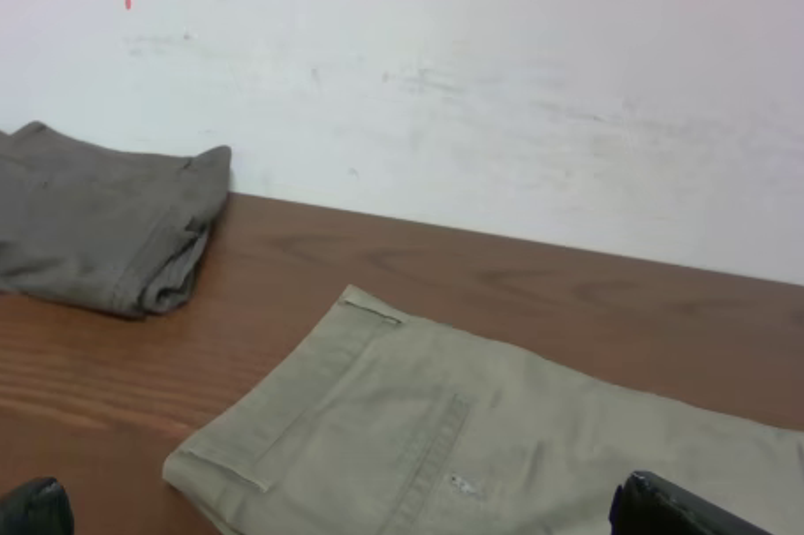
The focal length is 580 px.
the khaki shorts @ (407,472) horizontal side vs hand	right
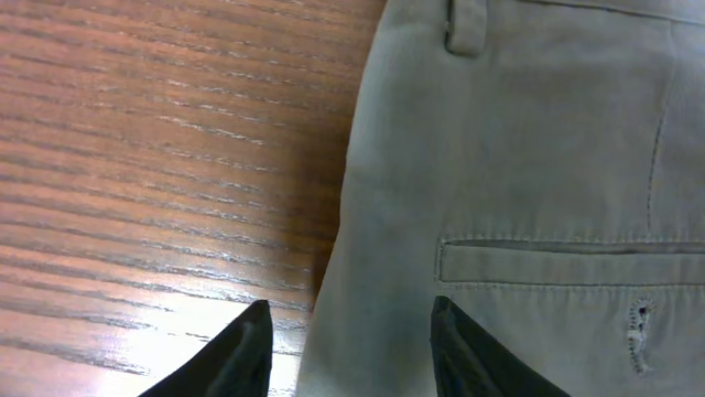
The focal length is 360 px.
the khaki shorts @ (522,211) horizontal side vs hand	right
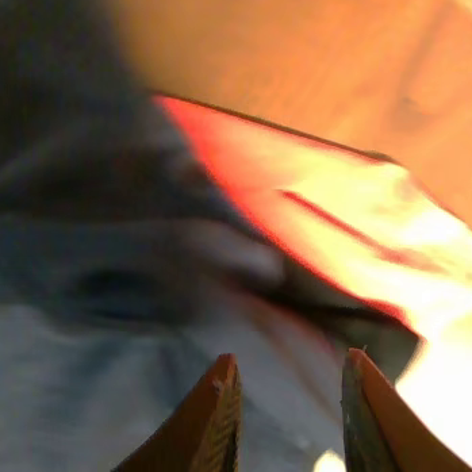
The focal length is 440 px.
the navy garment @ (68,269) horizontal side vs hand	left
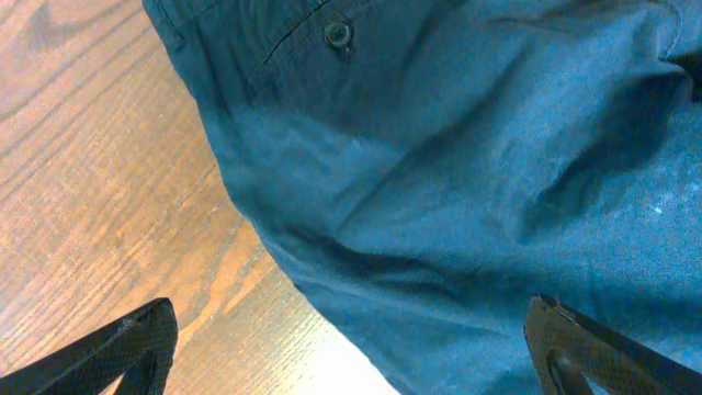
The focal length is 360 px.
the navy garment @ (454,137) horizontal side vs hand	right
